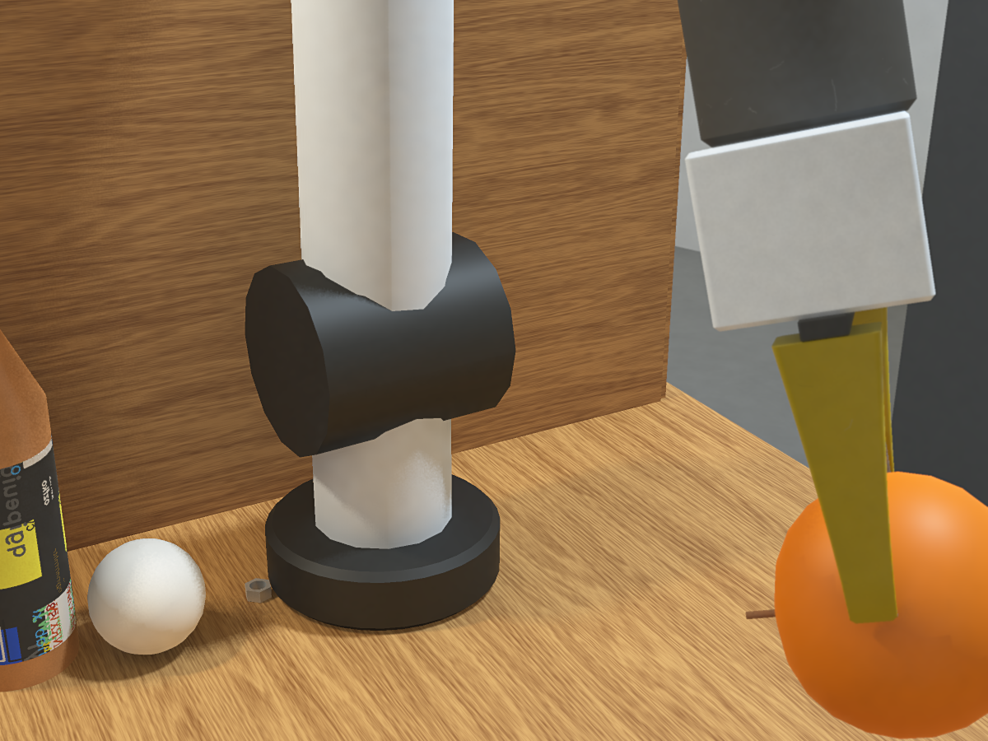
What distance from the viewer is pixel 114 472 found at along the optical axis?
0.76 metres

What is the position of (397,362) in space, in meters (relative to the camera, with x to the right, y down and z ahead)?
(-0.046, -0.004, 0.645)

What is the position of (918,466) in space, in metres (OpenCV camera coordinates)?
(0.731, 0.165, 2.313)

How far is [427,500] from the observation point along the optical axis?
0.70 m

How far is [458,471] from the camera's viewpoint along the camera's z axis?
85.5cm

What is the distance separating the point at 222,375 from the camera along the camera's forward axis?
0.77 metres

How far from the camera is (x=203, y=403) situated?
2.533 feet

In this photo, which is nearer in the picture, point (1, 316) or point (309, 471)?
point (1, 316)

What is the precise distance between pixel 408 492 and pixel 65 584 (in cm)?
17.3

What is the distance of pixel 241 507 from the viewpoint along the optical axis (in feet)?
2.65

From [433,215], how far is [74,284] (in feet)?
0.68

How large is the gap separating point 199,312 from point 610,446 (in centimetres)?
29.0

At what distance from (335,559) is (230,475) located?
138 mm

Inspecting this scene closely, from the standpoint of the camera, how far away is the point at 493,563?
71.9 cm

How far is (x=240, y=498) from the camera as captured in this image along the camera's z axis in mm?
806

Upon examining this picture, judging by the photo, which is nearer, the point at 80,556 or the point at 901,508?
the point at 901,508

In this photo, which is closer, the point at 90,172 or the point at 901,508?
the point at 901,508
